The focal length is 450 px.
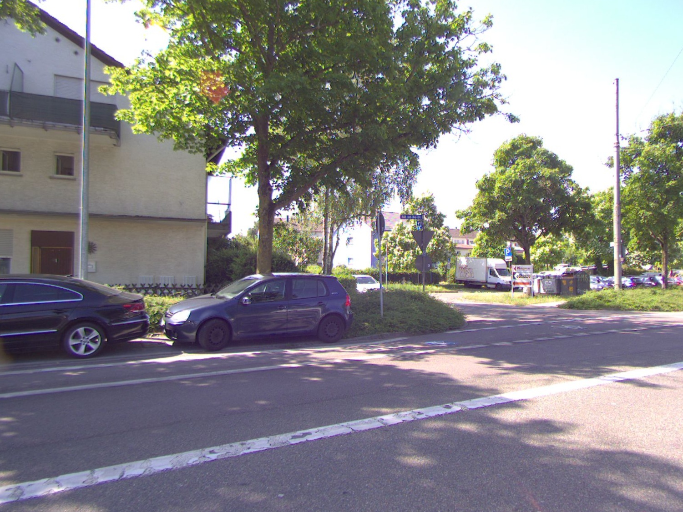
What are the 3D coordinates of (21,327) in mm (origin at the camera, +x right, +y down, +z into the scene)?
(-5243, 1127, 7510)

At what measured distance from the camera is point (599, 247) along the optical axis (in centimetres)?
5799

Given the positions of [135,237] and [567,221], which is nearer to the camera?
[135,237]

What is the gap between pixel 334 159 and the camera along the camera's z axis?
12229mm

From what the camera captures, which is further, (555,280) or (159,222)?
(555,280)

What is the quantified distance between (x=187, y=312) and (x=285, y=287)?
84.0 inches

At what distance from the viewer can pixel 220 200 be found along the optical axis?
19.5 meters

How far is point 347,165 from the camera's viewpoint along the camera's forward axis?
13144 mm

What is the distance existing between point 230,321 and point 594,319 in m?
10.5

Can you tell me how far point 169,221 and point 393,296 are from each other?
31.4ft

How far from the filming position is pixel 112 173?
55.9 ft

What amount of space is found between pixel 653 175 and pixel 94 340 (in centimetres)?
2550

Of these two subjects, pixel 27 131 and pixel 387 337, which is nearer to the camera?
pixel 387 337

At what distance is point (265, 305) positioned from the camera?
30.9 feet

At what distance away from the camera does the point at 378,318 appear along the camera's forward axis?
11.5 meters

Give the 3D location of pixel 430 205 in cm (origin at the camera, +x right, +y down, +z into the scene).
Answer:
(901, -494, 4514)

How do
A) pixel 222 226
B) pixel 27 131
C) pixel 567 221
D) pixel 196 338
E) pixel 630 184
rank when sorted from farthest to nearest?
pixel 567 221
pixel 630 184
pixel 222 226
pixel 27 131
pixel 196 338

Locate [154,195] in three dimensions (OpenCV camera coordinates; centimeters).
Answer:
(-720, -224, 1754)

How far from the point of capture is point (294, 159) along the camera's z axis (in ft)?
43.5

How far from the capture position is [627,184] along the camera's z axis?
2111cm

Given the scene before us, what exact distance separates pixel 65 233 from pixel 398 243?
3181 cm

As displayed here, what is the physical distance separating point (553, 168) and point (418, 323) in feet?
58.7

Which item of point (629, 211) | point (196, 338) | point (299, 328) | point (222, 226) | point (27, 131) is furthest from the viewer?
point (629, 211)
